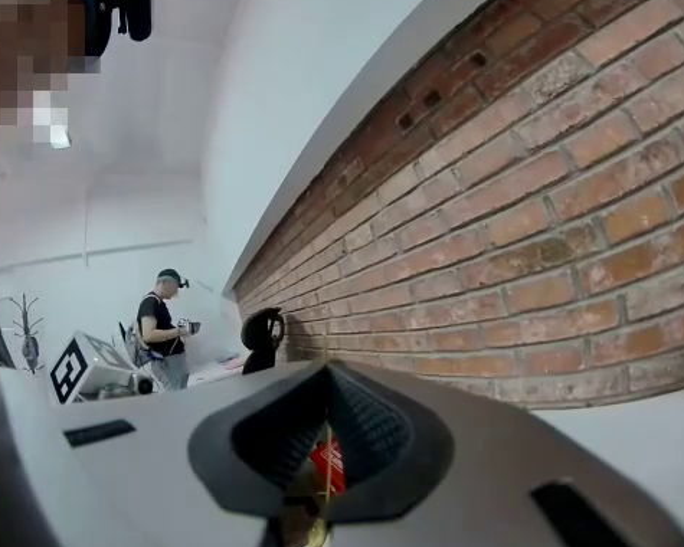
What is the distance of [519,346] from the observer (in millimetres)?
327

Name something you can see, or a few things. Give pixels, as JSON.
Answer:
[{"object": "spoon", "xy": [318, 536]}, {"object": "person", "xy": [167, 326]}]

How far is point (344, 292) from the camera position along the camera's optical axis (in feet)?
2.289

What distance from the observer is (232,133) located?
0.995 m

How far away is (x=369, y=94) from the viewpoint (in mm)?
365

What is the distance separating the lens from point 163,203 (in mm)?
2058

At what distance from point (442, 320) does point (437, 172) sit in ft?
1.002

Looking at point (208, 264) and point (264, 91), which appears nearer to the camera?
point (264, 91)

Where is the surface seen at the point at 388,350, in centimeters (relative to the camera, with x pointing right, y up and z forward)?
(12.7, -21.2, 58.5)

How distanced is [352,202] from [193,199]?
2629mm

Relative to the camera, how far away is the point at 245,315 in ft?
6.580

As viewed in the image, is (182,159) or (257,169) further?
(182,159)

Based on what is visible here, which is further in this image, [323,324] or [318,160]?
[323,324]

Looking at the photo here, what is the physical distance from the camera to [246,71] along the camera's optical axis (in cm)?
74.3

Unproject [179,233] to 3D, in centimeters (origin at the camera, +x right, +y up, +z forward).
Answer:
(-189.4, 43.5, 212.0)

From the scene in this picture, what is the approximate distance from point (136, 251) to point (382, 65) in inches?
110.06

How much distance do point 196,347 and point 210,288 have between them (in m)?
0.653

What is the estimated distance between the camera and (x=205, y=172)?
6.474ft
